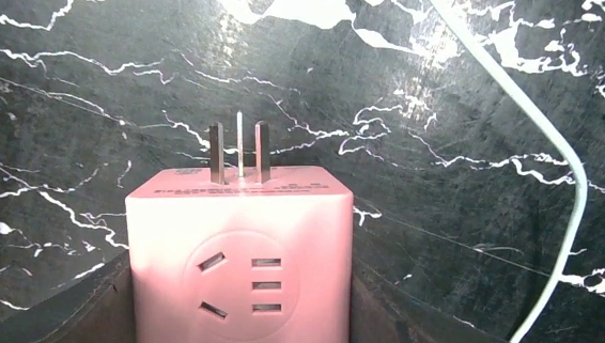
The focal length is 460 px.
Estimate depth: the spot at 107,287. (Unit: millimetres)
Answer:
The spot at 107,287 sits about 103mm away.
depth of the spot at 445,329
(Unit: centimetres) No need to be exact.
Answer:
Close to 9cm.
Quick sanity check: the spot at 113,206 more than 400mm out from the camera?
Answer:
no
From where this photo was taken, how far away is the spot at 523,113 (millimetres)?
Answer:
Its depth is about 187mm.
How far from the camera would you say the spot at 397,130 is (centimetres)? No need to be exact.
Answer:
Roughly 19cm from the viewpoint.
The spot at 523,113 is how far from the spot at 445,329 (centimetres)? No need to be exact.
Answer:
Around 13cm.
